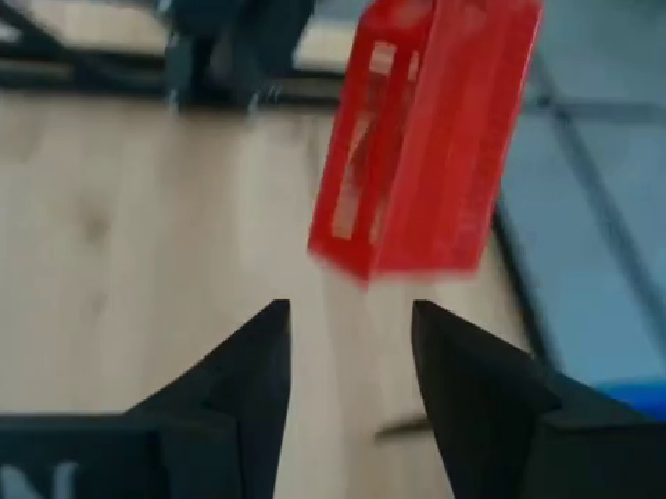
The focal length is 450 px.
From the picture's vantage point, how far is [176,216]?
522mm

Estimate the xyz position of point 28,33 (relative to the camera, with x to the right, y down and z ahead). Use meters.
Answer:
(-0.360, -0.255, 0.502)

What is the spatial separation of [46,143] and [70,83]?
95 millimetres

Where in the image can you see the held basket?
(426, 139)

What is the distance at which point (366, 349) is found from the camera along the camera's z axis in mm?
503

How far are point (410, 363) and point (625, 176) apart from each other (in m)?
1.871

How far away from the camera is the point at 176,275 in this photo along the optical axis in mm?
489

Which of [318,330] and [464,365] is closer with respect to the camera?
[464,365]

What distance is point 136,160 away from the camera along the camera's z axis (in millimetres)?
545

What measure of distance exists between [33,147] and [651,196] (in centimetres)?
217.8

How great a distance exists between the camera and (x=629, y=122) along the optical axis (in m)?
2.116

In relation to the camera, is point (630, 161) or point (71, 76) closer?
point (71, 76)

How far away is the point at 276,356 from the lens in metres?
0.090

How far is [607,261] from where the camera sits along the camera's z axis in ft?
5.591

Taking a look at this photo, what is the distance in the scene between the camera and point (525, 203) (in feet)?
5.745

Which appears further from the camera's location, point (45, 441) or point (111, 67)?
point (111, 67)

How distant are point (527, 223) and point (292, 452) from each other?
1509 mm

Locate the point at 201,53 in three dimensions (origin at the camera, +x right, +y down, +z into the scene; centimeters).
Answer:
(-16.7, -25.0, 56.0)
